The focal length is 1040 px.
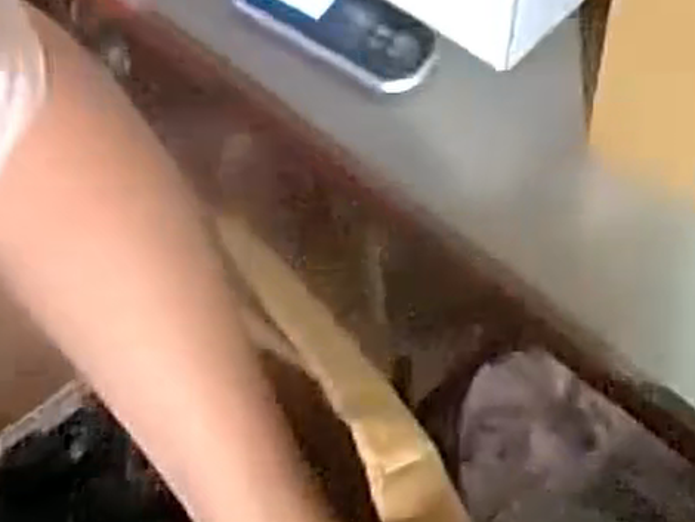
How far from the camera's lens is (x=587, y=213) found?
578mm

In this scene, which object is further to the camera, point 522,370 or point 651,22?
point 522,370

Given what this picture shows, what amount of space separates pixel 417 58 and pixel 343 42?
47mm

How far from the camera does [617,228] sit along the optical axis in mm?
571

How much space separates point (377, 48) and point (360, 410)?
0.962ft

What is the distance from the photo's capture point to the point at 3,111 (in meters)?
0.372

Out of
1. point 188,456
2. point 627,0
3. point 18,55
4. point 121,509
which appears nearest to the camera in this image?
point 18,55

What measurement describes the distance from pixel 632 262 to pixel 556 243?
1.70 inches

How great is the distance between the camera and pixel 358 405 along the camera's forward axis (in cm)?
39.1

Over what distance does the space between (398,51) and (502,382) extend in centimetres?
55.1

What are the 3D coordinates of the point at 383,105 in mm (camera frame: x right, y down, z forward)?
(22, -93, 623)

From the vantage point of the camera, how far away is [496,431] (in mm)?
1069

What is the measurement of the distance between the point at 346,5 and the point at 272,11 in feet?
0.153

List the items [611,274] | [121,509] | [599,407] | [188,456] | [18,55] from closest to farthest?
[18,55]
[188,456]
[611,274]
[121,509]
[599,407]

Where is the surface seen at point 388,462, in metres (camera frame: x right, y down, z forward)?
(0.015, 0.074, 0.386)

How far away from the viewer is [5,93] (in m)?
0.367

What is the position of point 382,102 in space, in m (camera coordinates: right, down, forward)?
(0.021, -0.095, 0.624)

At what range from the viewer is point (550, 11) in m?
0.578

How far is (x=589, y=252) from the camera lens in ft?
1.889

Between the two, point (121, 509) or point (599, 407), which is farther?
point (599, 407)

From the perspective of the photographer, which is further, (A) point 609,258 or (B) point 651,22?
(A) point 609,258

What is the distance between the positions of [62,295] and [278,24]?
0.273 m

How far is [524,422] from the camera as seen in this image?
1061 mm
